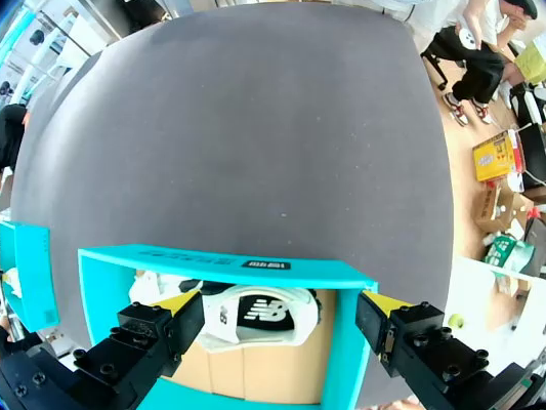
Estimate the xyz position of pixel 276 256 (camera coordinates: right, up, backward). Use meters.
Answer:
(0.004, -0.078, -0.323)

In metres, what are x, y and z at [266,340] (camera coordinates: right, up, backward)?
(-0.008, -0.155, -0.214)

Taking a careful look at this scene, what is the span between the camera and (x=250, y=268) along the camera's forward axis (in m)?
0.23

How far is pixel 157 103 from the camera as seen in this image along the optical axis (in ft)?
1.23

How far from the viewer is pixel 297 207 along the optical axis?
32.9 centimetres

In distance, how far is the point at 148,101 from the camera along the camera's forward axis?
0.38 meters

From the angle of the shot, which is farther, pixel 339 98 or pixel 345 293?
pixel 339 98

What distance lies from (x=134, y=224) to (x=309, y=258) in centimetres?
32.1

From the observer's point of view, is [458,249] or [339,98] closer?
[339,98]

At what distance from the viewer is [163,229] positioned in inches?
13.46

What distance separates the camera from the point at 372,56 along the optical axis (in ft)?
1.16

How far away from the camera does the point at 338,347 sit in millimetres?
255

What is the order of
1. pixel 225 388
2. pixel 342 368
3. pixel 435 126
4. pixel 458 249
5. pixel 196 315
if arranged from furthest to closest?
1. pixel 458 249
2. pixel 435 126
3. pixel 225 388
4. pixel 342 368
5. pixel 196 315

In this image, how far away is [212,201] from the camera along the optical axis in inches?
13.40

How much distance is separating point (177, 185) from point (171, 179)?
0.02 metres

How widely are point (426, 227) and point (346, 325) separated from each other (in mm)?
221

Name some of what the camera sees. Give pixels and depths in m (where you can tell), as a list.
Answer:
- sneaker [258,315]: 0.265 m
- box [223,262]

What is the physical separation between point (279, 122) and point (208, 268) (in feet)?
0.84
